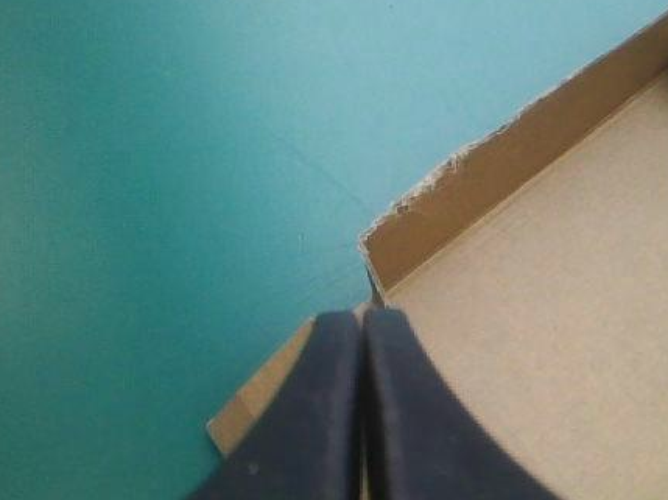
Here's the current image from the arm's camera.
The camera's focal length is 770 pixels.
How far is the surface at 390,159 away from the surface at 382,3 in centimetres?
9.5cm

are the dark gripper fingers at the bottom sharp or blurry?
a bit blurry

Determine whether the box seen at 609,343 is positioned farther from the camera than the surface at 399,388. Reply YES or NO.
YES

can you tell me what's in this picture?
a close view of dark gripper fingers at the corner of an open brown cardboard box with a ragged edge, on a teal surface.

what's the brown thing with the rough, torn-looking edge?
it's part of an open cardboard box.

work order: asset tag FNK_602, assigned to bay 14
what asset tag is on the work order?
FNK_602

